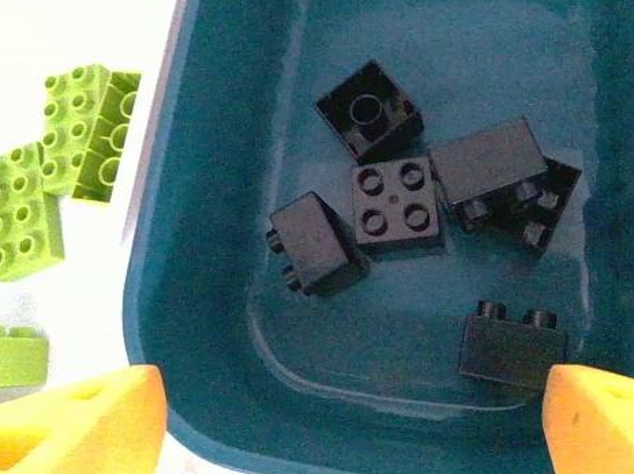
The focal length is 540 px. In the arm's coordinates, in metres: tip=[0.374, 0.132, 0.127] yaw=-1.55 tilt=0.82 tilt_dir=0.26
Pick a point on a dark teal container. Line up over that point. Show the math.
Dark teal container: pixel (173, 131)
Going straight down, the gripper lands at: (428, 385)
Offset right in the picture ≈ -0.075 m
Offset up in the picture ≈ 0.083 m
Picture right, in the arm's axes = (cos(yaw), sin(yaw)) = (cos(-1.55), sin(-1.55)) = (0.021, -1.000)
Picture up, in the arm's axes = (-sin(yaw), cos(yaw)) = (1.000, 0.021)
Move = offset right × picture right + offset up × picture up = -0.075 × (0.021, -1.000) + 0.083 × (1.000, 0.021) = (0.081, 0.077) m
Goal = tip + move = (0.374, 0.132) + (0.081, 0.077) = (0.455, 0.209) m
Distance to move = √(0.081² + 0.077²) = 0.112 m
Lined up before the move (within 0.02 m)? 0.112 ≥ 0.02, so no
